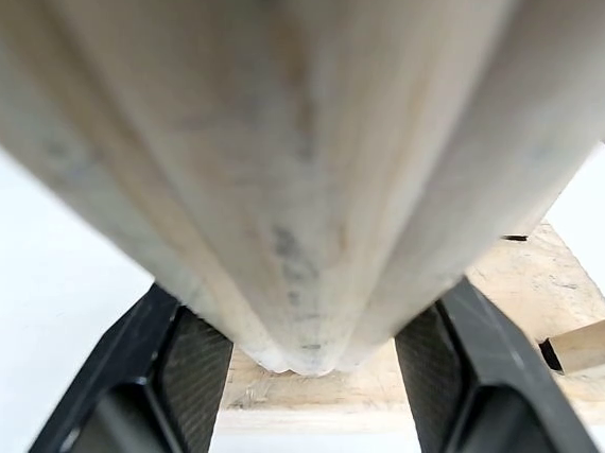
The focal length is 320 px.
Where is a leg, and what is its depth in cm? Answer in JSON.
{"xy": [298, 156], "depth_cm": 3.4}
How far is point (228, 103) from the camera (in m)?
0.03
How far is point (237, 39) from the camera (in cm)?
2.6
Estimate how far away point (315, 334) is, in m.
0.07
